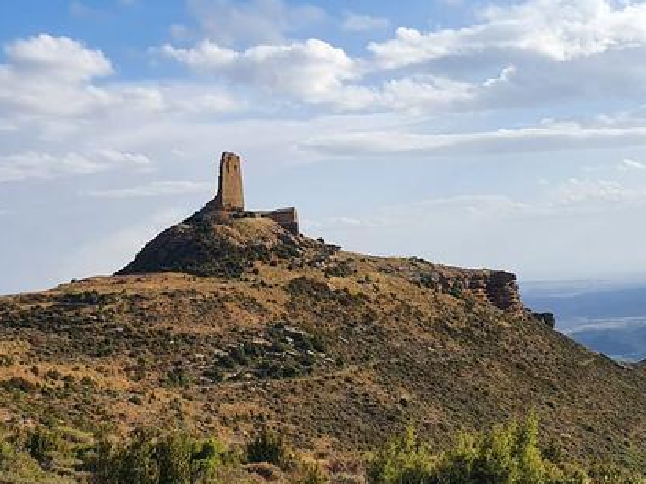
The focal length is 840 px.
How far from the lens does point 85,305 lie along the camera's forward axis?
53089 millimetres

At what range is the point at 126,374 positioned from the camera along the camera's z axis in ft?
136

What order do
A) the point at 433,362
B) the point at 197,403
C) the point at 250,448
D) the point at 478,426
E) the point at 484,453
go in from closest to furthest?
1. the point at 484,453
2. the point at 250,448
3. the point at 197,403
4. the point at 478,426
5. the point at 433,362

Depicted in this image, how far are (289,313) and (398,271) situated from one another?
70.8 feet

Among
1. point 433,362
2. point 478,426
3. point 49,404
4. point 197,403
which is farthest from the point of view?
point 433,362

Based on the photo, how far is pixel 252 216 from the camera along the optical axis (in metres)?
79.6

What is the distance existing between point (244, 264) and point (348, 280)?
26.9ft

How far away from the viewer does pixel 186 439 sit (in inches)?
511

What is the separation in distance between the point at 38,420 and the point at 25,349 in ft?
51.0

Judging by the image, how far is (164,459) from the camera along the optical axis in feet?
38.5

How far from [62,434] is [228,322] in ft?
91.0

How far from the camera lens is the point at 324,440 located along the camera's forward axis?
37680 millimetres

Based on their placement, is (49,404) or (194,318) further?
(194,318)

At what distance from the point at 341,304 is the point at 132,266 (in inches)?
820

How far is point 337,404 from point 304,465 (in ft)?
70.8

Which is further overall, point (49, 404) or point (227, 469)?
point (49, 404)

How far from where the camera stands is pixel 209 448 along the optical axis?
17.7 meters

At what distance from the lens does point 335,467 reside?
83.2 ft

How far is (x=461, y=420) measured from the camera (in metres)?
46.3

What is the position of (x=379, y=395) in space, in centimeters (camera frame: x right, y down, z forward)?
(297, 840, 4668)

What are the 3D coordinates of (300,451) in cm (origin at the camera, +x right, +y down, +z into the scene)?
(-89, 822, 3289)

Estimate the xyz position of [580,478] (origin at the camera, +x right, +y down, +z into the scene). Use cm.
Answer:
(315, 296, 1105)

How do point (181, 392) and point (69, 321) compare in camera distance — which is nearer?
point (181, 392)
